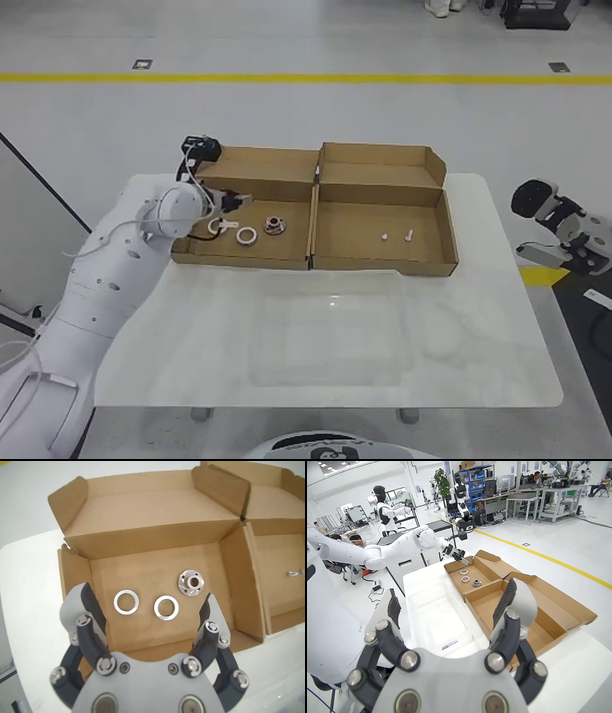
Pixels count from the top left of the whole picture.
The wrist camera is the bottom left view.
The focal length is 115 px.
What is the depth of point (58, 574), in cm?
23.6
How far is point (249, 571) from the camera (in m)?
0.197
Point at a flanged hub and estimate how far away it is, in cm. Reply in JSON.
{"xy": [190, 582], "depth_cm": 22.4}
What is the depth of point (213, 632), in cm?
7.7
